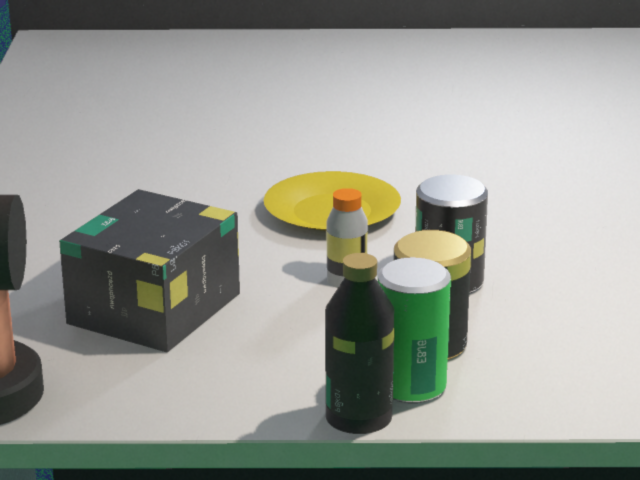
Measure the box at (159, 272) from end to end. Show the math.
Actual size ≈ 19.7 cm
Edge pixels: (60, 249), (239, 291)
Size in the image = √((239 − 60)² + (291 − 249)²) = 184 px
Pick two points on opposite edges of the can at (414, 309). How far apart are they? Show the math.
Actual size ≈ 13.3 cm
Edge pixels: (414, 258), (414, 402)
Size in the image = 402 − 258 = 144 px
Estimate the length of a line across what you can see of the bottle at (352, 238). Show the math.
Actual size ≈ 4.2 cm
Edge pixels: (327, 238), (367, 238)
Size in the image = 367 − 327 = 40 px
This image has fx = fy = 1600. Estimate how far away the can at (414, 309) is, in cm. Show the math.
Depth = focal length × actual size / size in the image = 1600 × 13.3 / 144 = 147.8 cm
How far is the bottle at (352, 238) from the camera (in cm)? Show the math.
Depth = focal length × actual size / size in the image = 1600 × 4.2 / 40 = 168.0 cm
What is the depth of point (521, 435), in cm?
143.1
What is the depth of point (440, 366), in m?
1.470
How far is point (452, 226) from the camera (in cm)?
162.4
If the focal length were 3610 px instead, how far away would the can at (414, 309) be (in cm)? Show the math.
Depth = focal length × actual size / size in the image = 3610 × 13.3 / 144 = 333.4 cm
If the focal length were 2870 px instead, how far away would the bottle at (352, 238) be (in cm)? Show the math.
Depth = focal length × actual size / size in the image = 2870 × 4.2 / 40 = 301.4 cm
